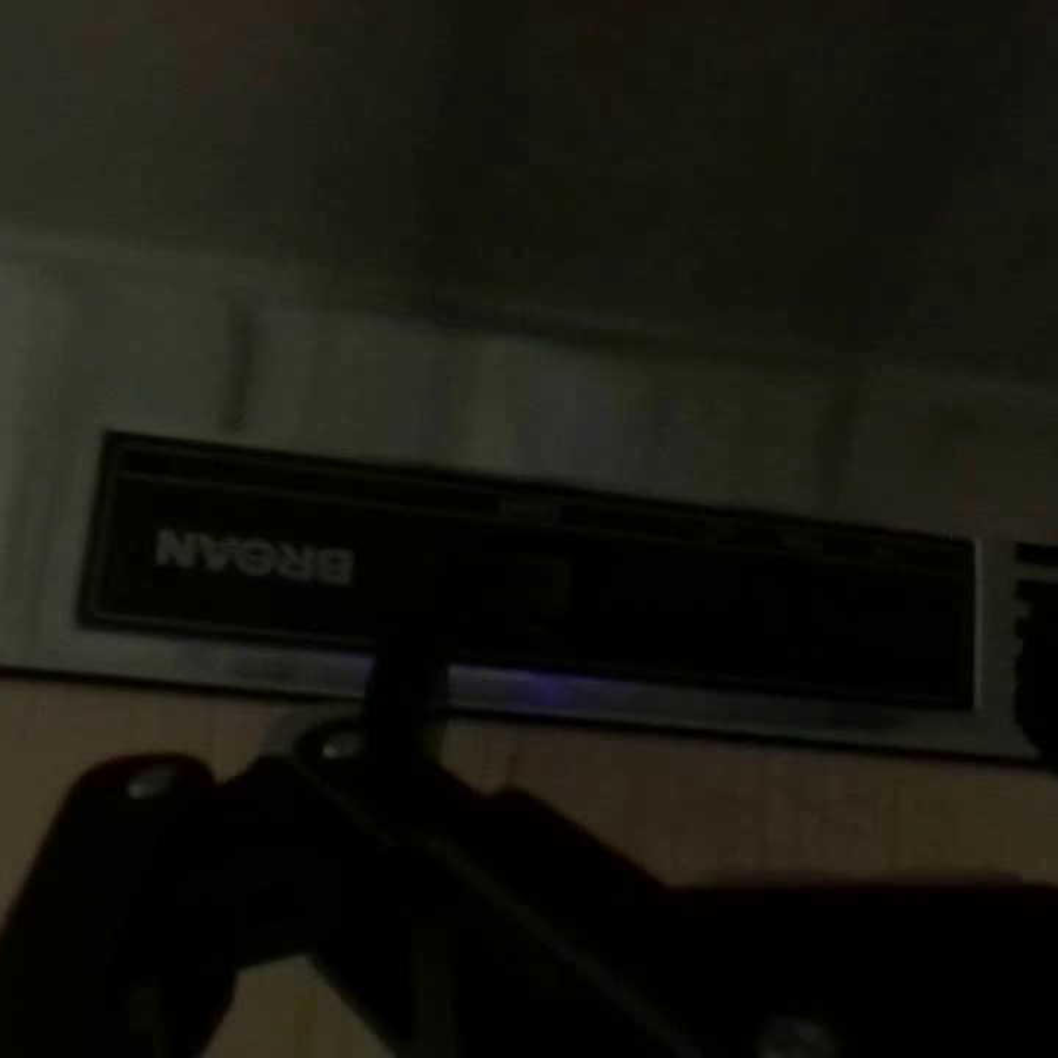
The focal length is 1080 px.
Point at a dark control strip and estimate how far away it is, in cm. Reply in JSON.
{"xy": [869, 616], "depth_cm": 18.1}
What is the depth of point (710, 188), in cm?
15.1
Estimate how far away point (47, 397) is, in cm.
16.3
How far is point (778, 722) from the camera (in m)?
0.176
